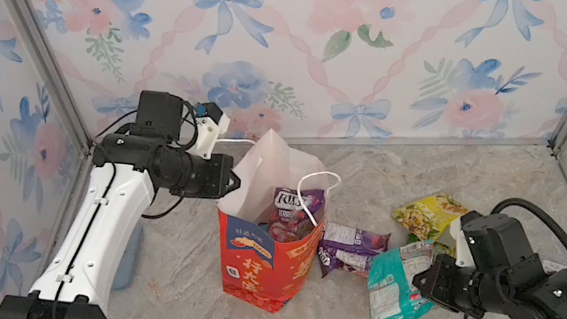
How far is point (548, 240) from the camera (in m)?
1.059
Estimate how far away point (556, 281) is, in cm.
55.7
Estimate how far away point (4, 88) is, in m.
0.924
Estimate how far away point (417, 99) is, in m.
1.181
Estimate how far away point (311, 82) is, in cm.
114.0
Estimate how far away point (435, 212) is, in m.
1.053
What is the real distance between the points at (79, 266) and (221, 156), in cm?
30.0
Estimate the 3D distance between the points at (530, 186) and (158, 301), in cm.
86.3
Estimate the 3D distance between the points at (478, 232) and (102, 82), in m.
0.902
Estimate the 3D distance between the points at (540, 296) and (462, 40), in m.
0.687
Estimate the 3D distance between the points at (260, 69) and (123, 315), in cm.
59.1
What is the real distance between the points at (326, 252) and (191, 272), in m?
0.276
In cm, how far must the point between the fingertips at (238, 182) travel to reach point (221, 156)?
11.2
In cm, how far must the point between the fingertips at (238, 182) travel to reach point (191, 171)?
14.1
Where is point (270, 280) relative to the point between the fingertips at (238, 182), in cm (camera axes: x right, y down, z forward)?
5.4, 17.2, 3.4
